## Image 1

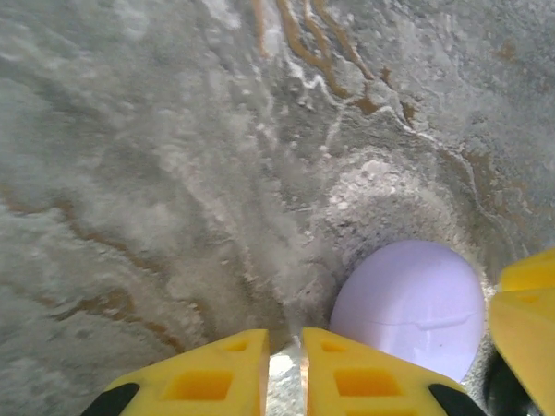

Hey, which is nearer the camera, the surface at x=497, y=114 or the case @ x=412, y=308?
case @ x=412, y=308
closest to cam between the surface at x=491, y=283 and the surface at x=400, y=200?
surface at x=400, y=200
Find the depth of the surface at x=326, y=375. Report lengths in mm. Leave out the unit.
66
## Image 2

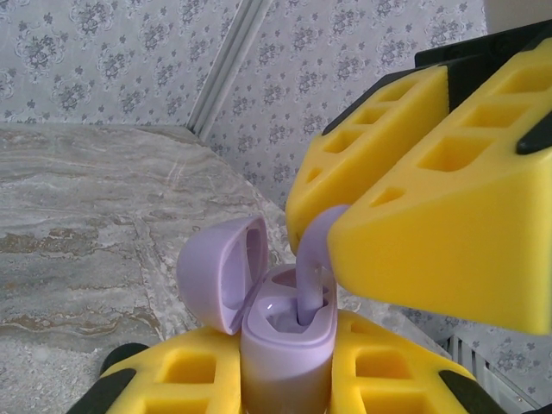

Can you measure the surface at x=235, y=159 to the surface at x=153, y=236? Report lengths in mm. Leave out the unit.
416
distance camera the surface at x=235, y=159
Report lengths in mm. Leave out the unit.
826
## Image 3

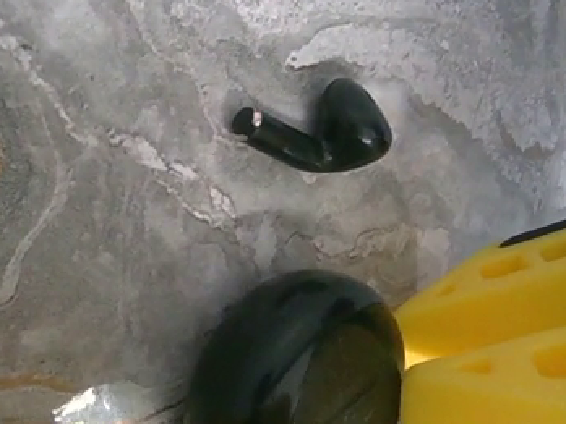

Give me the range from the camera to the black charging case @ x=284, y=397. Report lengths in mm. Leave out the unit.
100
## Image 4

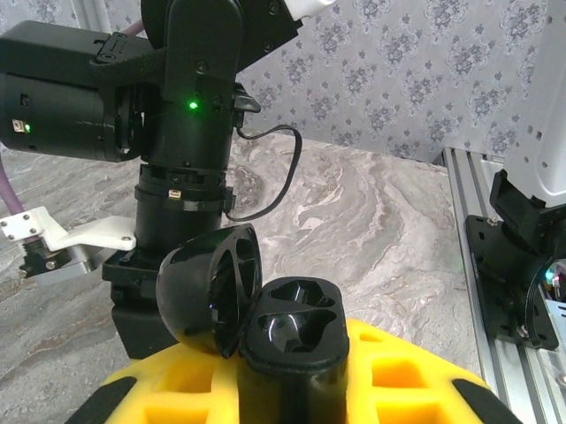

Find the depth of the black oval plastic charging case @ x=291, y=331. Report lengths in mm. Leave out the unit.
72
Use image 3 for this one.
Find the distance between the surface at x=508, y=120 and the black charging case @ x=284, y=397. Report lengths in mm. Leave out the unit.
113
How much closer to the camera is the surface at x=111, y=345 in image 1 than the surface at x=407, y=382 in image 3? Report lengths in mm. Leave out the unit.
43
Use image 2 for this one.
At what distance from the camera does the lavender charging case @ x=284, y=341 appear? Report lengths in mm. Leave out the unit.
66
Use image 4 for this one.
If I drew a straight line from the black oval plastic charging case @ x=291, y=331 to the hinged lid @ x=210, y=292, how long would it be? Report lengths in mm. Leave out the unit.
21
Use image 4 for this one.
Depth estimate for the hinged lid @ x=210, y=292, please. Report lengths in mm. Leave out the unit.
60
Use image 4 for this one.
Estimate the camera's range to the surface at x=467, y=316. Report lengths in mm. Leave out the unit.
385
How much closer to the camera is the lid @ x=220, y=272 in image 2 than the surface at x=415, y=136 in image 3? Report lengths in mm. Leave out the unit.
80
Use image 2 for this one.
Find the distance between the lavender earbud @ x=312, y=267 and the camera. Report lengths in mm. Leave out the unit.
75
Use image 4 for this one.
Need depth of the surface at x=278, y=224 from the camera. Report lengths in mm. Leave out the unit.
475
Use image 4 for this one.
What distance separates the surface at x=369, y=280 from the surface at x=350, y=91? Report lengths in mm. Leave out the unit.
399
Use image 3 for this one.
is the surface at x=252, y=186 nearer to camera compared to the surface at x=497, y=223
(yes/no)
yes
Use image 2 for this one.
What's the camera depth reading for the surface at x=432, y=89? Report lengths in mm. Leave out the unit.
91
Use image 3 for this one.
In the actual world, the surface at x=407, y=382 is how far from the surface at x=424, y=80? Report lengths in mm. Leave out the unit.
68
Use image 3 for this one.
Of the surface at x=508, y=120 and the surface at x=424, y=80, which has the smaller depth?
surface at x=424, y=80
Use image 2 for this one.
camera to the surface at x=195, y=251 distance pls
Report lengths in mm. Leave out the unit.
72
